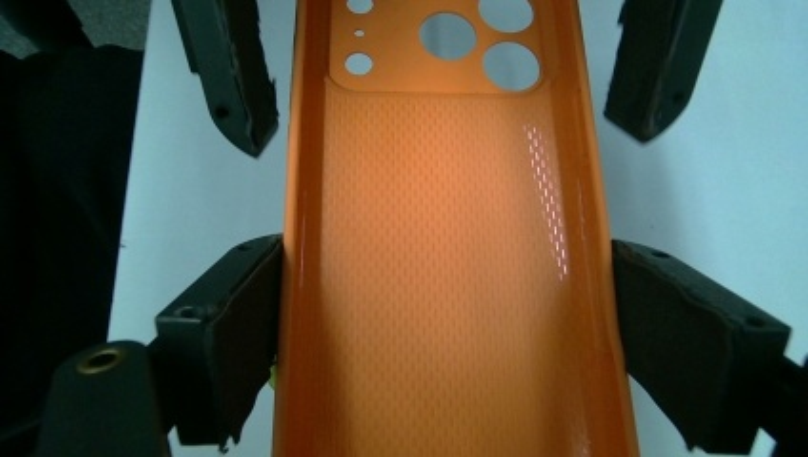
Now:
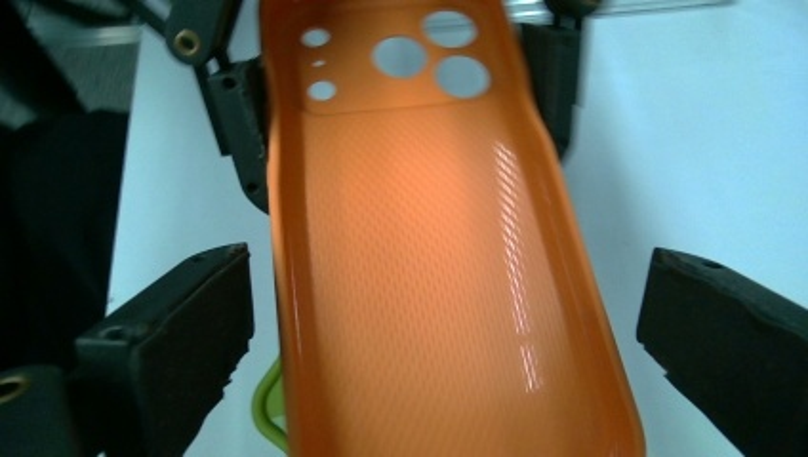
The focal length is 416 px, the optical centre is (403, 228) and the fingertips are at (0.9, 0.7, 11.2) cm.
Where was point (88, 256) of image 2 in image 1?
[97, 201]
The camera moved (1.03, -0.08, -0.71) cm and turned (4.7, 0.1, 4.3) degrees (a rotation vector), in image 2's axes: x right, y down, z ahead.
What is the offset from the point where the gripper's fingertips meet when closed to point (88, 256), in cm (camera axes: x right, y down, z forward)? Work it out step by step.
Match in image 1: (97, 201)
Lens distortion: small
With the camera's turn undone = (97, 201) rotated by (-4.7, -0.1, -4.3) degrees = (96, 258)
Parallax in x = 96 - 88 = 8 px, too small to triangulate
Depth by eye ≈ 23.8 cm
Right of the camera ≈ -18.2 cm
Down from the camera ≈ 1.6 cm
Offset = (right, down, depth) - fingertips = (-18.2, 1.6, 23.8) - (0.9, 0.7, 11.2) = (-19.1, 0.9, 12.6) cm
Would the fingertips close on that exact spot? no
